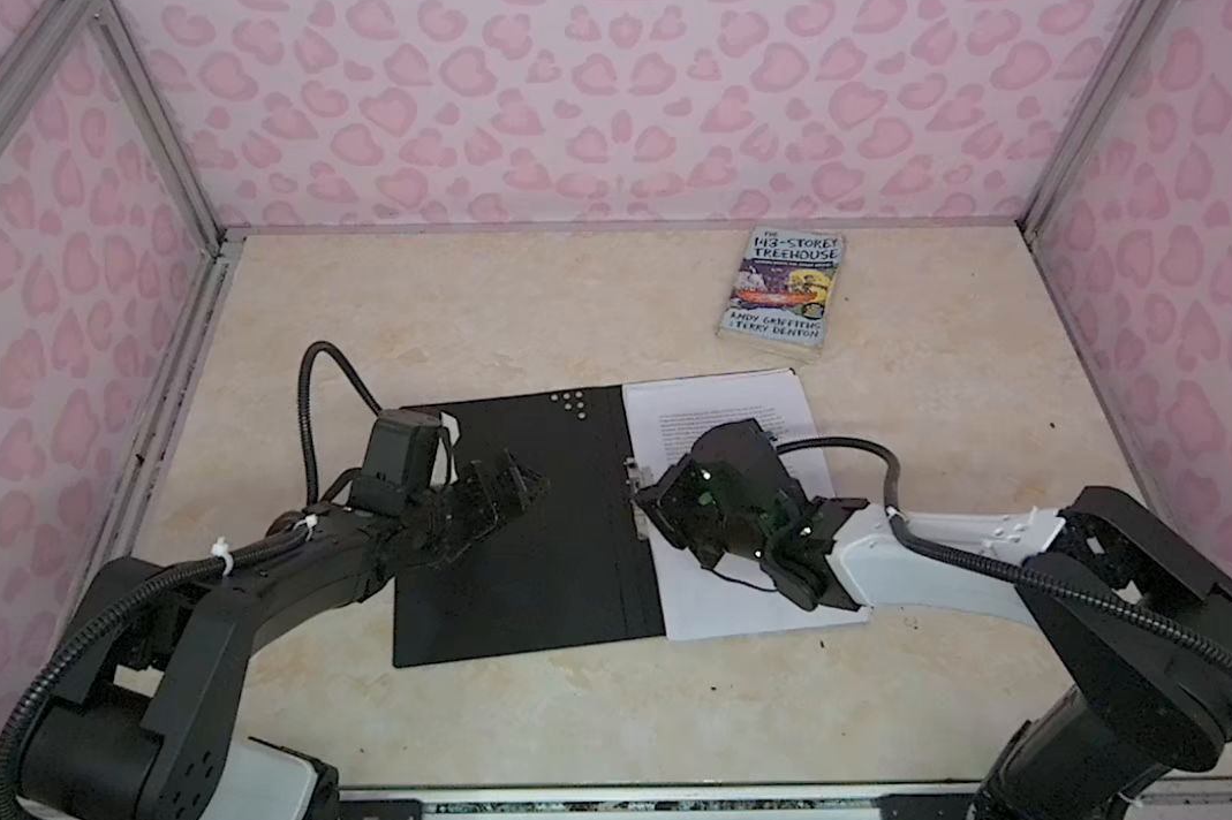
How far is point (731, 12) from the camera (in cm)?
102.1
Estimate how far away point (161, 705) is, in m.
0.44
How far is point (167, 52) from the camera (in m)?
1.05
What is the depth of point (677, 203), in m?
1.24
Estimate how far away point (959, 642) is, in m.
0.86
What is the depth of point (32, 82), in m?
0.83
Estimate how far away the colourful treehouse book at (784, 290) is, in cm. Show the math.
Opposite edges: (731, 277), (838, 302)
Real span ≈ 13.9 cm
Apparent span = √((838 - 731)² + (302 - 277)²) = 110 px
Focal length ≈ 860 px
Distance = focal length · real span / apparent span = 860 · 13.9 / 110 = 108.7 cm
